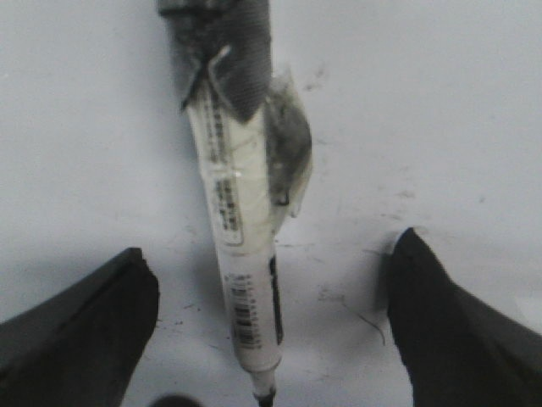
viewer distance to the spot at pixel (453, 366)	81 millimeters
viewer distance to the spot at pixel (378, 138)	112 millimeters
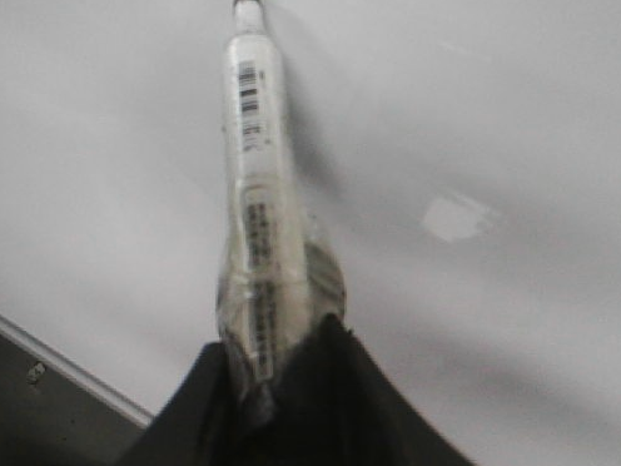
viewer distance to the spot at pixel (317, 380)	99 millimeters
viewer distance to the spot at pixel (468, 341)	185 millimeters
